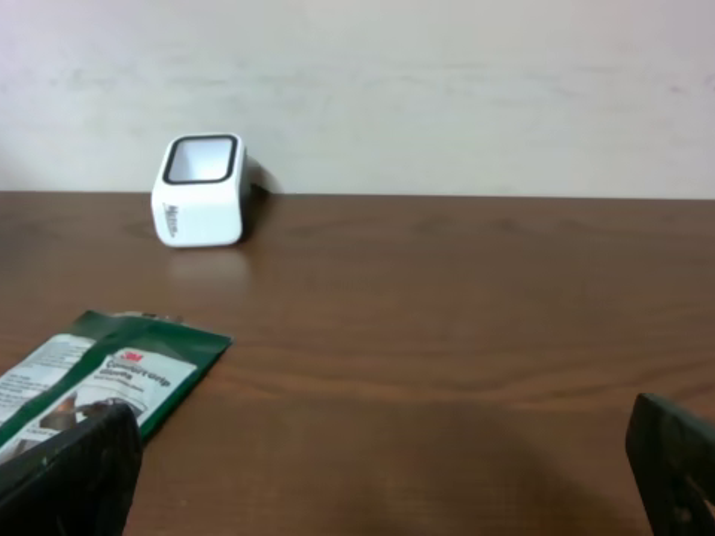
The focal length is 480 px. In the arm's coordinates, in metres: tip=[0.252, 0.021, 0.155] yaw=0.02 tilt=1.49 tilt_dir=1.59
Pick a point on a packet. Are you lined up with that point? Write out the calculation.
Packet: pixel (133, 359)
Going straight down, the gripper lands: below the picture
Gap right in the picture: about -0.171 m
Gap up in the picture: about 0.189 m
Picture right, in the arm's axes = (cos(yaw), sin(yaw)) = (cos(0.02), sin(0.02)) = (1.000, 0.020)
Picture up, in the arm's axes = (-sin(yaw), cos(yaw)) = (-0.020, 1.000)
Move = gap right * picture right + gap up * picture up = -0.171 * (1.000, 0.020) + 0.189 * (-0.020, 1.000) = (-0.175, 0.186) m
Target = tip + move = (0.252, 0.021) + (-0.175, 0.186) = (0.077, 0.207) m
Distance to move = sqrt((-0.175)^2 + 0.186^2) = 0.255 m
Lined up (within 0.02 m)? 0.255 >= 0.02, so no
